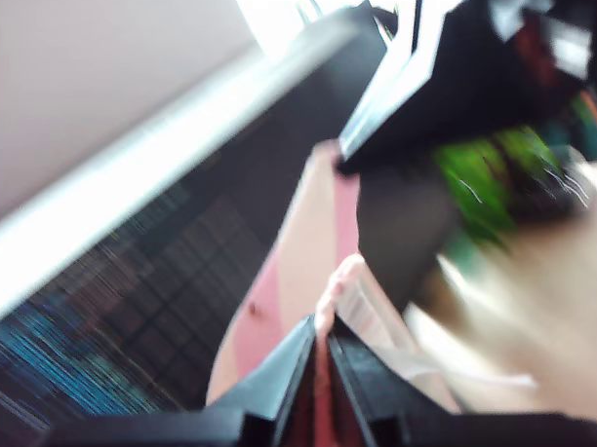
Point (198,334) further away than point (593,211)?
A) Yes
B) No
B

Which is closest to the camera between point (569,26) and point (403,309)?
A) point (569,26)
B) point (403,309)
A

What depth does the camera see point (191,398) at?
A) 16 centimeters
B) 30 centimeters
B

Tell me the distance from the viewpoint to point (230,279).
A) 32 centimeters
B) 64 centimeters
A

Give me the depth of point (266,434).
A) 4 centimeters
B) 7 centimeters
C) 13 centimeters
B

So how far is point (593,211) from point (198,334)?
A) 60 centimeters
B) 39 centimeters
A

